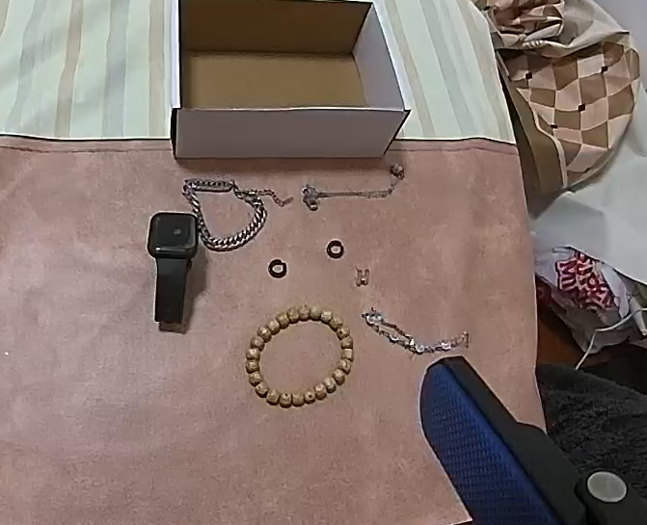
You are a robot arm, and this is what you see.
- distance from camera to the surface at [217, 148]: 46.5 centimetres
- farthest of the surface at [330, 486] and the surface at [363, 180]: the surface at [363, 180]
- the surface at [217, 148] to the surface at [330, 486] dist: 27.6 centimetres
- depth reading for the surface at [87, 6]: 50.1 centimetres
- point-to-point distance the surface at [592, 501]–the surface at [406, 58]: 54.4 centimetres
